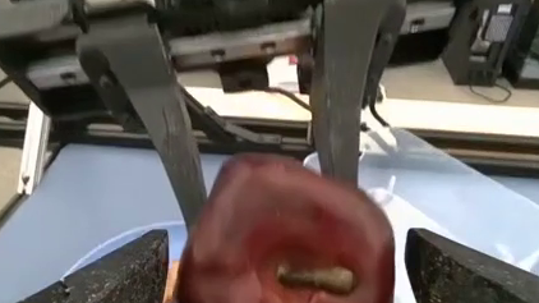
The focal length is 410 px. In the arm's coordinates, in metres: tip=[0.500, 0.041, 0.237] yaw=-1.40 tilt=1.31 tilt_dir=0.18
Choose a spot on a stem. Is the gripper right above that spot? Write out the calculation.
Stem: at (334, 279)
Where the gripper would land: (286, 243)
Error right in the image ≈ 0.010 m
Error up in the image ≈ -0.015 m
Image right, in the arm's axes = (cos(yaw), sin(yaw)) = (cos(-1.40), sin(-1.40)) = (0.170, -0.985)
Image up, in the arm's axes = (-sin(yaw), cos(yaw)) = (0.985, 0.170)
Move = error right · image right + error up · image up = 0.010 · (0.170, -0.985) + (-0.015) · (0.985, 0.170) = (-0.013, -0.012) m
New position = tip + move = (0.500, 0.041) + (-0.013, -0.012) = (0.487, 0.029) m
Length of the move = √((-0.013)² + (-0.012)²) = 0.018 m
Lined up (within 0.02 m)? 0.018 < 0.02, so yes
